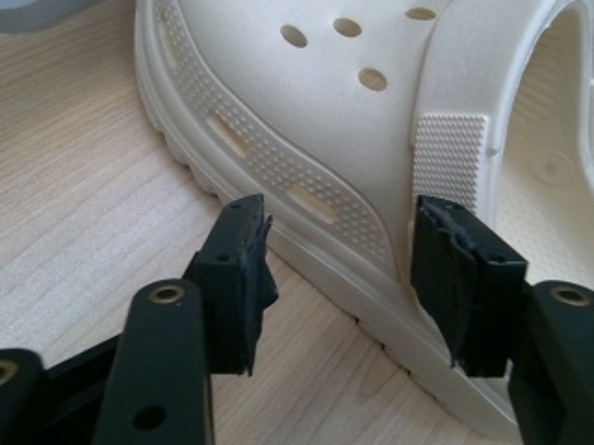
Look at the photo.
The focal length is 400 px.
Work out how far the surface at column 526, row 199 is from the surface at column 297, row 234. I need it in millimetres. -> 97 millimetres
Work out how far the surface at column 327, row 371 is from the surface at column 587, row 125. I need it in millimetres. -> 131 millimetres
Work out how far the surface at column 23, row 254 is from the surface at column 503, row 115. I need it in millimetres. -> 150 millimetres
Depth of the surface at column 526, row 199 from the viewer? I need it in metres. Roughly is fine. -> 0.16 metres
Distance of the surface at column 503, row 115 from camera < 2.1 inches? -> No
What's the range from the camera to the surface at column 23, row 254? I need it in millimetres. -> 135 millimetres
